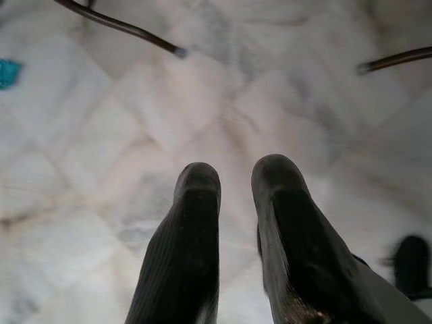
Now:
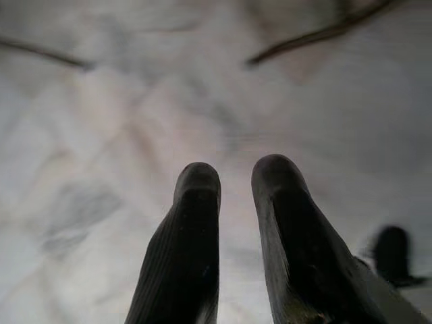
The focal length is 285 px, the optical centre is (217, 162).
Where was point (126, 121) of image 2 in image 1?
[219, 115]
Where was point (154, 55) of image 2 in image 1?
[254, 47]
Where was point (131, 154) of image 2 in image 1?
[221, 150]
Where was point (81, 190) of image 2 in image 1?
[163, 182]
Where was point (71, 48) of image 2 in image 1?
[164, 32]
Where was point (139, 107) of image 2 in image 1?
[234, 101]
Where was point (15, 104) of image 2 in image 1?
[99, 85]
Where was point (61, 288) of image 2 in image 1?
[133, 282]
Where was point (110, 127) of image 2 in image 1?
[200, 119]
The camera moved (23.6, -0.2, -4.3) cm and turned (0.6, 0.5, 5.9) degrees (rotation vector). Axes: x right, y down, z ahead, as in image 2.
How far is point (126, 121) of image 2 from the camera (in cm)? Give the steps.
Match in image 1: (219, 115)
Lens distortion: small
With the camera's turn undone = (219, 115) rotated by (-0.6, -0.5, -5.9) degrees = (212, 118)
Parallax in x = 212 - 126 = 86 px
Pixels from centre = 212 - 217 = -5 px
Depth = (focal length * move right - pixels from centre * move ahead) / parallax = (285 * 23.6 - (-5) * (-4.3)) / 86 = (6726 - 21.5) / 86 = 6704.5 / 86 = 78.0 cm
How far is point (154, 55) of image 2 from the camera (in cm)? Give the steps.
Match in image 1: (254, 47)
Lens distortion: small
With the camera's turn undone = (254, 47) rotated by (-0.6, -0.5, -5.9) degrees = (240, 48)
Parallax in x = 240 - 154 = 86 px
Pixels from centre = 240 - 217 = 23 px
Depth = (focal length * move right - pixels from centre * move ahead) / parallax = (285 * 23.6 - 23 * (-4.3)) / 86 = (6726 - (-98.9)) / 86 = 6824.9 / 86 = 79.4 cm
